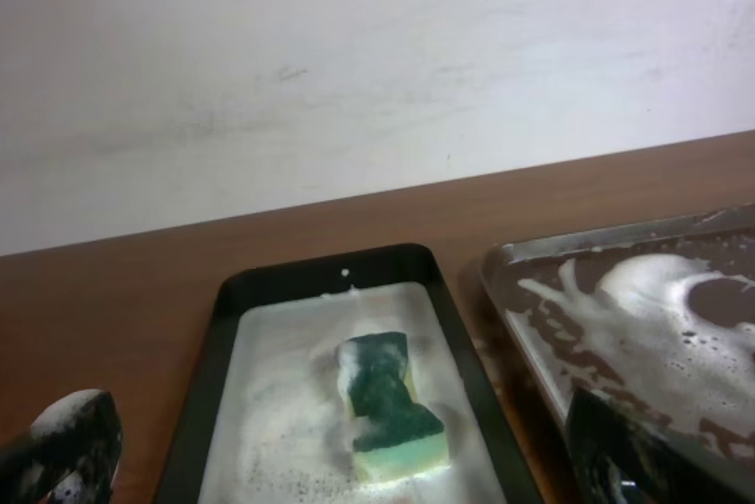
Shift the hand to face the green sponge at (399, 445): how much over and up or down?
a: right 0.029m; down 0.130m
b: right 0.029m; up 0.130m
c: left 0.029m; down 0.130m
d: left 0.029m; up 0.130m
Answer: a: right 0.029m; down 0.130m
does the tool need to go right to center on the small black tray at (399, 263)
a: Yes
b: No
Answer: a: Yes
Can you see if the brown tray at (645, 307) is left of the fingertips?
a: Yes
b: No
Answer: b: No
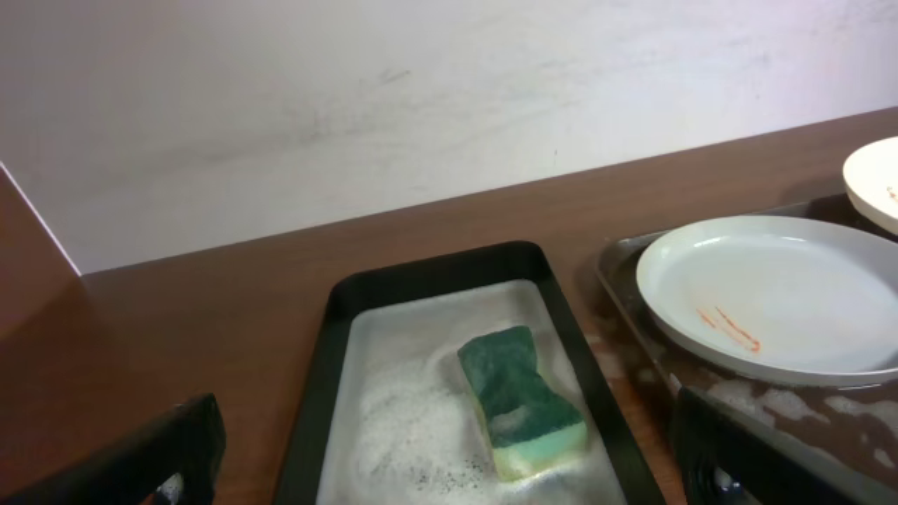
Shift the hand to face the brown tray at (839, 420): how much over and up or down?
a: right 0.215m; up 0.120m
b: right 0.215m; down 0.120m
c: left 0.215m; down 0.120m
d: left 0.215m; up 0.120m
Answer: b: right 0.215m; down 0.120m
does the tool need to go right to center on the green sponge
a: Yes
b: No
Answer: a: Yes
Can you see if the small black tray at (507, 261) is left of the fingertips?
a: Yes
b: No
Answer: b: No
